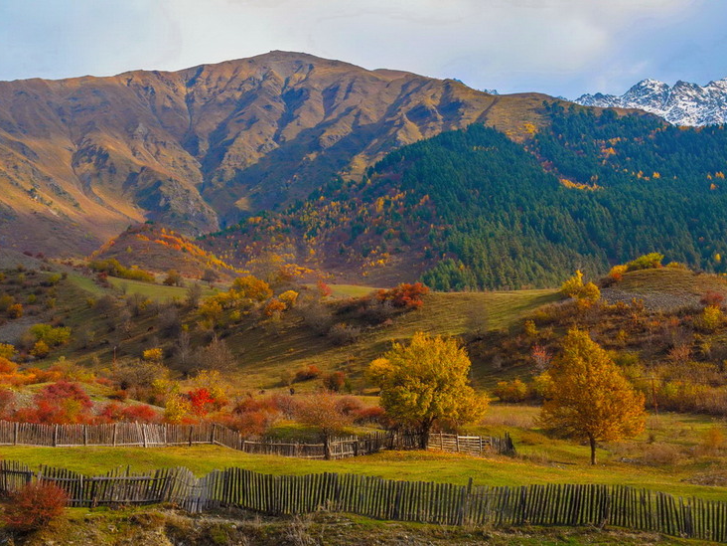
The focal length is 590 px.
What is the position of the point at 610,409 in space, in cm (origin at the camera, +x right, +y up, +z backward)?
(1743, -965, -4234)

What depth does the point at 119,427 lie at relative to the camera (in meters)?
37.3

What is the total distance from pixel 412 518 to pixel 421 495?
872mm

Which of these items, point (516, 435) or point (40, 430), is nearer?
point (40, 430)

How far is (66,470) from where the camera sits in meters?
23.6

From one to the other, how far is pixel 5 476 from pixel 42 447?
11.9 metres

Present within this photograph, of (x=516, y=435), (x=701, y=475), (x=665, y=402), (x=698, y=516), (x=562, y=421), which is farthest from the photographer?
(x=665, y=402)

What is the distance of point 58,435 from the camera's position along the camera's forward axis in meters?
35.9

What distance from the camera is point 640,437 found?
5241 centimetres

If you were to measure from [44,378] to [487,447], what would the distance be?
2050 inches

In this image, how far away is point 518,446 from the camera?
49106 millimetres

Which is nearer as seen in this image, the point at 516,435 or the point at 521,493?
the point at 521,493

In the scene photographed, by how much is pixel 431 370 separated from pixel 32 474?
3067cm

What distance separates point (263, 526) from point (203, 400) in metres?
43.0

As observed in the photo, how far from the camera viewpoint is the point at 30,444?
116 feet

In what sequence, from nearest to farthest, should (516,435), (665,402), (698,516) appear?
(698,516) < (516,435) < (665,402)

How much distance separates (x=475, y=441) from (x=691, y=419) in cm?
2803

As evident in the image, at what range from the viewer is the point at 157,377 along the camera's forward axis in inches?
2845

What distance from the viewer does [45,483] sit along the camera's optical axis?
22.2 metres

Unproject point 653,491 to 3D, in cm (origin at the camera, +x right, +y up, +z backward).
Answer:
(1163, -881, -2414)

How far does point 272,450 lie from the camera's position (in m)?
42.8

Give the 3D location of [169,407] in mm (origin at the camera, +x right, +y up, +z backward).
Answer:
(-16980, -11732, -50763)

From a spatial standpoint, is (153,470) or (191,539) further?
(153,470)
